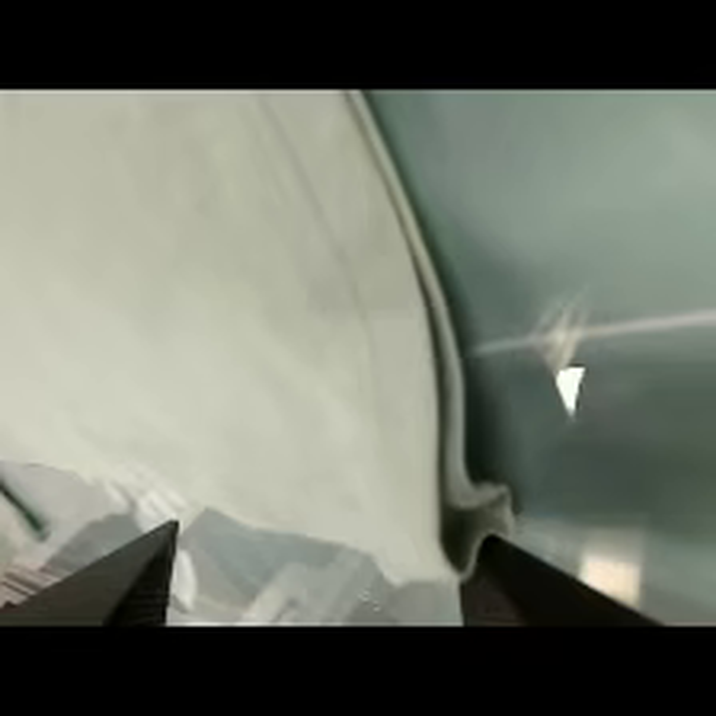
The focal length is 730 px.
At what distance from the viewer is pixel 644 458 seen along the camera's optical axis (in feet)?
0.463

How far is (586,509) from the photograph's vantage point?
0.525 feet

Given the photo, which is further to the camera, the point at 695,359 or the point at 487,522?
the point at 487,522

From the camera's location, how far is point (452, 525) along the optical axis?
0.609ft

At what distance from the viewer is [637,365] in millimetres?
128

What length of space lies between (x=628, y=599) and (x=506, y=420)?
2.13 inches

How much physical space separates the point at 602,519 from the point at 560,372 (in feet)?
0.131

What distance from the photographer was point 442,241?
0.136 m

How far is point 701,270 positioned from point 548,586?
0.070m

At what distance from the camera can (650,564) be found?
0.522ft

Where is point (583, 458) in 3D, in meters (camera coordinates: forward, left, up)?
(0.151, -0.056, -0.013)

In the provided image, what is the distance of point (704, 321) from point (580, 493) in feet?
0.176

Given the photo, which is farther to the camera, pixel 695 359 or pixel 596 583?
pixel 596 583

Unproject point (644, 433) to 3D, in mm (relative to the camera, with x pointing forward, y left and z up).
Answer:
(137, -62, -7)

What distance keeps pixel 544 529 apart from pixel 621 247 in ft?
0.258

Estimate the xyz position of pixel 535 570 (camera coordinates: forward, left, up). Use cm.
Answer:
(15.7, -4.8, -3.7)

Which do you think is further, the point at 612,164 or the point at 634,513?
the point at 634,513

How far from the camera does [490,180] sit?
12.2cm

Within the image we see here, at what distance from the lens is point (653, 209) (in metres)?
0.109

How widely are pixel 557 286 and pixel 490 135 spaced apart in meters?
0.029

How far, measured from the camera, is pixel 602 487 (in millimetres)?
153
